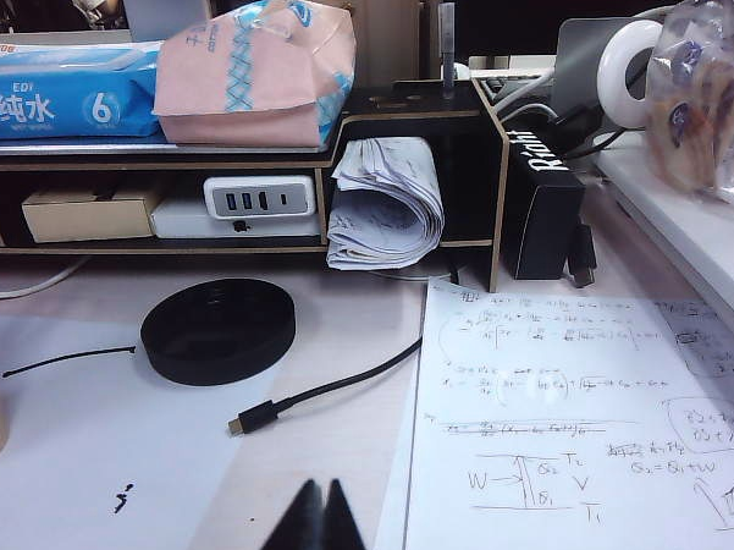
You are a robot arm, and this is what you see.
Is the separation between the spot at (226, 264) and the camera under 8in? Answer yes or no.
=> no
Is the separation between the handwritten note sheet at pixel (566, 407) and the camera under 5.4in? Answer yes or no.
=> no
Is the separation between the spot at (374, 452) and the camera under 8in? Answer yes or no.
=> no
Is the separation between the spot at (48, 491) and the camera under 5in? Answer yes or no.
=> no
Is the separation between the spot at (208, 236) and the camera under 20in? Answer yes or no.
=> yes
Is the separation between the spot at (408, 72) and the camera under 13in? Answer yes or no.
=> no
